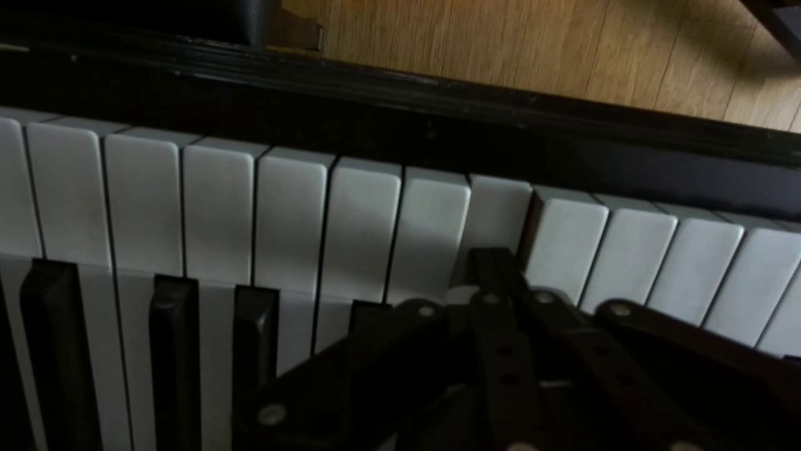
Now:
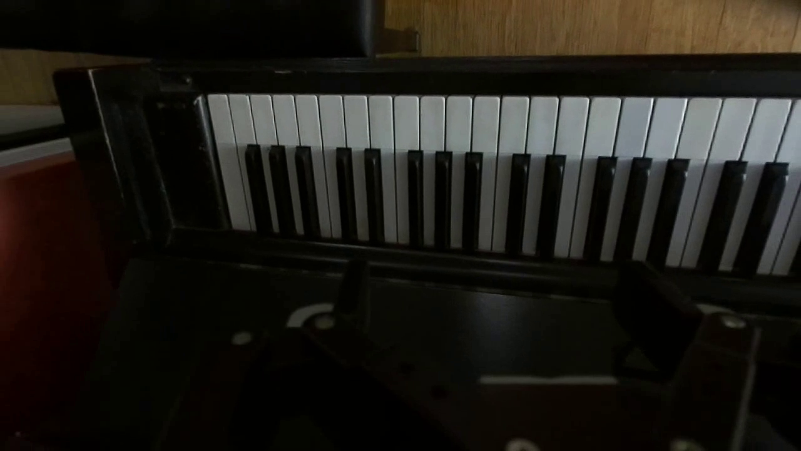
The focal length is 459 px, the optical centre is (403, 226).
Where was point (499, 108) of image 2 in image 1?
[598, 231]
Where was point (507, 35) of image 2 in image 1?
[434, 51]
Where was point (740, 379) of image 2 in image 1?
on the gripper
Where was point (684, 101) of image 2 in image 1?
out of view
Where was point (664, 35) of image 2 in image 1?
[607, 82]
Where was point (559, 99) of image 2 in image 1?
[739, 227]
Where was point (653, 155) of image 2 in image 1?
out of view
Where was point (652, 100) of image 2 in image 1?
out of view
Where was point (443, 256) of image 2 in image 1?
out of view
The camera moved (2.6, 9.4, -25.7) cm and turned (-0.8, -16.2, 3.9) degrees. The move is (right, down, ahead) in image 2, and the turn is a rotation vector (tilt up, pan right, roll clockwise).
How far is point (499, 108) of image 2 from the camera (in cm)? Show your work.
Match in image 1: (598, 231)
Lens distortion: small
With the camera's turn undone = (598, 231) rotated by (0.8, 16.2, -3.9) degrees = (777, 204)
Shift in x = 777 - 499 = 278 px
Pixels from centre = 777 - 403 = 374 px
Depth = (focal length * move right - pixels from centre * move ahead) / shift = (459 * 2.6 - 374 * (-25.7)) / 278 = (1193.4 - (-9611.8)) / 278 = 10805.2 / 278 = 38.9 cm
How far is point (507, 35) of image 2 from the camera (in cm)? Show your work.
Match in image 1: (434, 51)
Lens distortion: small
With the camera's turn undone = (434, 51) rotated by (0.8, 16.2, -3.9) degrees = (558, 27)
Shift in x = 558 - 507 = 51 px
Pixels from centre = 558 - 403 = 155 px
Depth = (focal length * move right - pixels from centre * move ahead) / shift = (459 * 2.6 - 155 * (-25.7)) / 51 = (1193.4 - (-3983.5)) / 51 = 5176.9 / 51 = 101.5 cm
